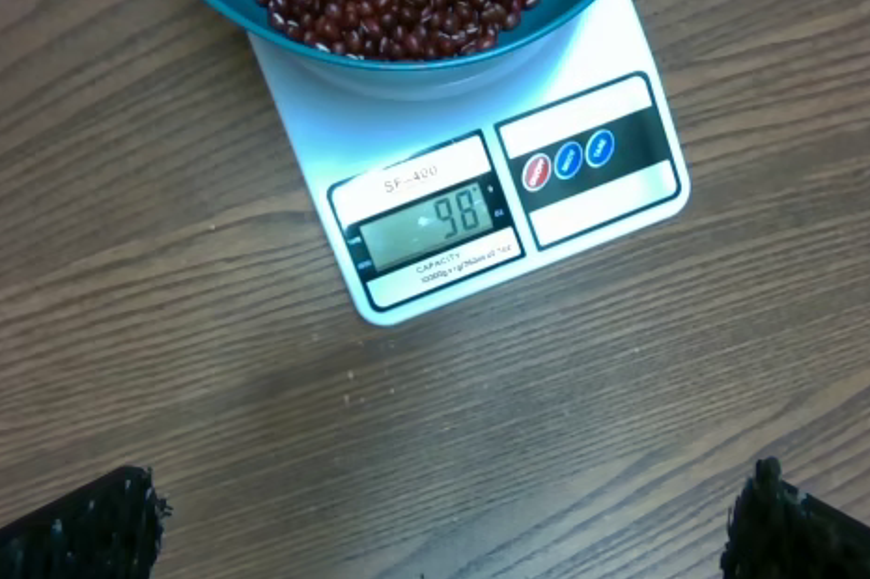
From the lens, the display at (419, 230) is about 0.252m away.
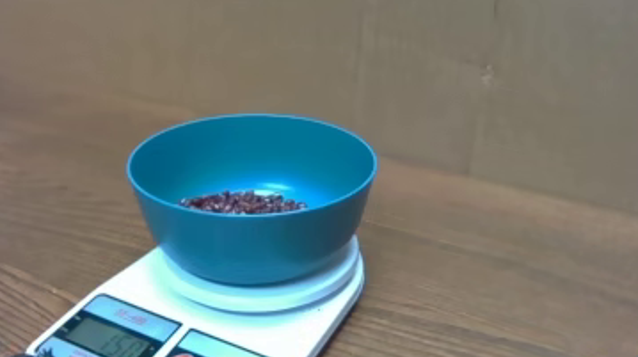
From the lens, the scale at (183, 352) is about 0.337m away.
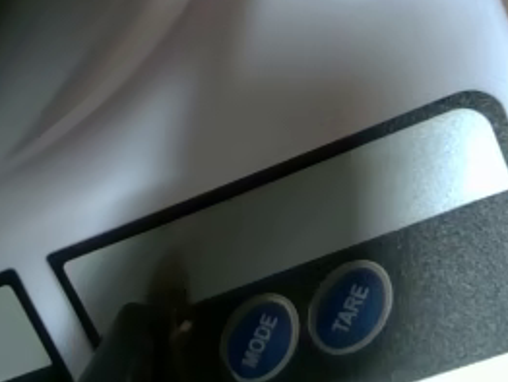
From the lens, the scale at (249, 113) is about 0.088m away.
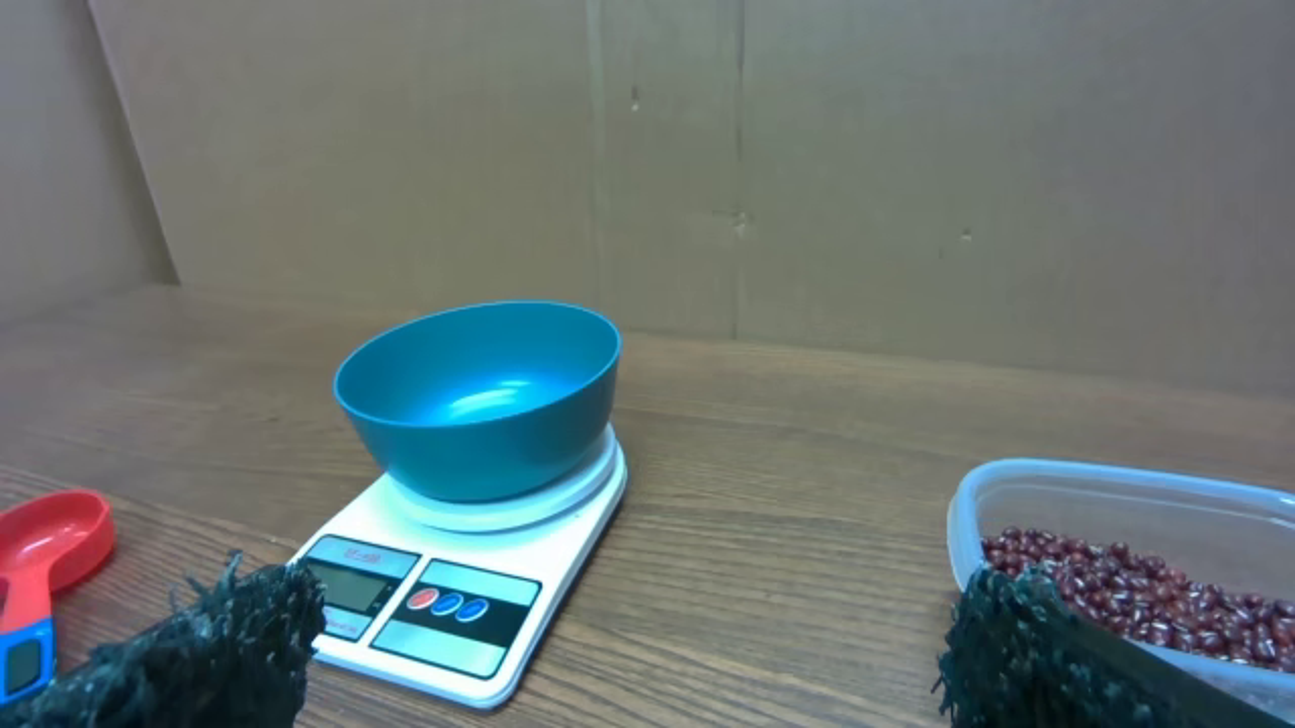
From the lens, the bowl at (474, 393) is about 0.462m away.
